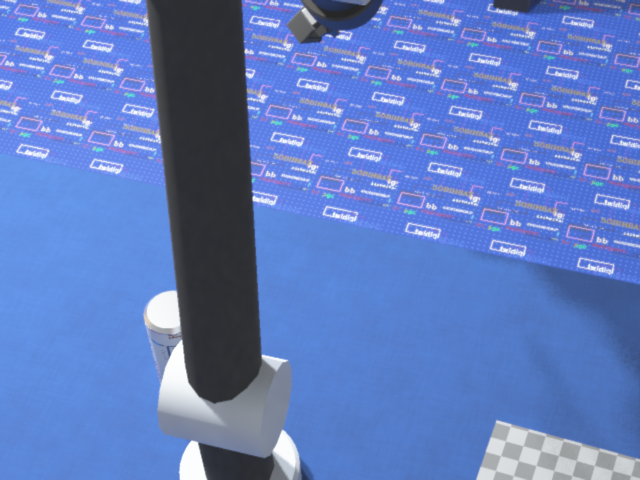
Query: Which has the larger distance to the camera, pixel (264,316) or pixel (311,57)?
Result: pixel (311,57)
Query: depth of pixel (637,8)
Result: 2.87m
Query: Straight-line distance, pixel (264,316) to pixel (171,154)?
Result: 0.48m
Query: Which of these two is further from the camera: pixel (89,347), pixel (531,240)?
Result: pixel (531,240)
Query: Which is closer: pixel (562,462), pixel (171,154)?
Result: pixel (171,154)
